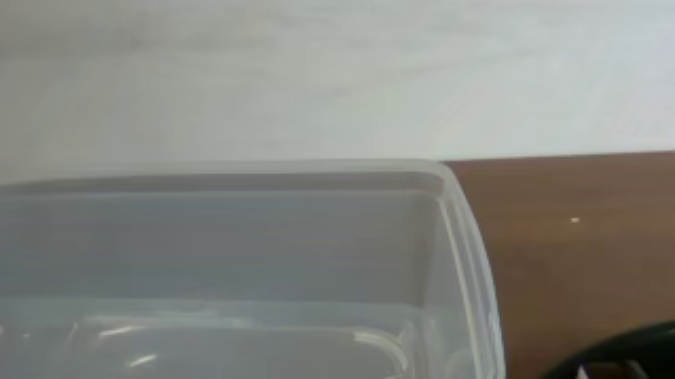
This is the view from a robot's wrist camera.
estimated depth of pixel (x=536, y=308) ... 0.423 metres
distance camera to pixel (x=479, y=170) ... 0.611 metres
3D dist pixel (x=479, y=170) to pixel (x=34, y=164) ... 0.400 metres
